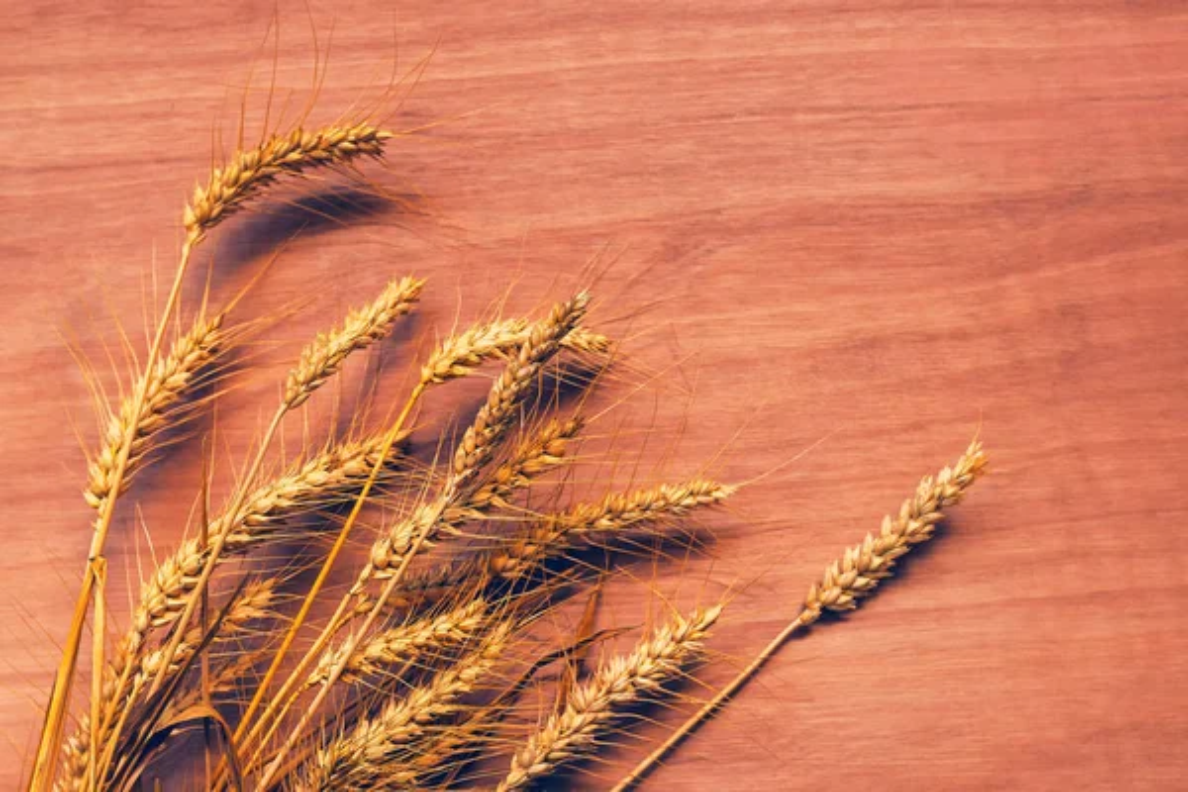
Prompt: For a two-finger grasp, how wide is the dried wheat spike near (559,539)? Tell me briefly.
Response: About 1.6 cm, judging by the image.

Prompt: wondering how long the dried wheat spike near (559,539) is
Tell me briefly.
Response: Best guess, 15.1 cm.

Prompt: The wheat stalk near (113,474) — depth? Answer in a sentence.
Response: Its depth is about 48.8 cm.

